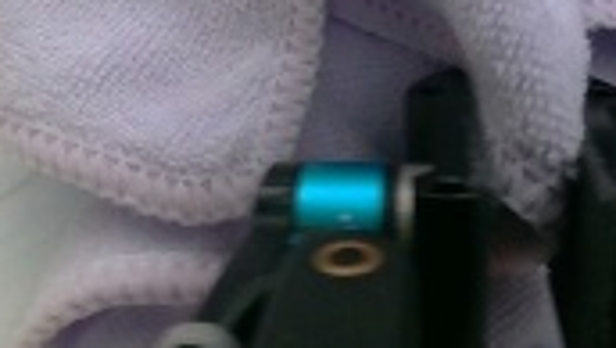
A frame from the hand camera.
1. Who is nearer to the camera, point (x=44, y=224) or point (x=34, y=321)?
point (x=34, y=321)
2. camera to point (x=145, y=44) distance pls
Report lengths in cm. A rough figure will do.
10
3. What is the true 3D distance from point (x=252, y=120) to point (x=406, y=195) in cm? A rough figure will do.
2
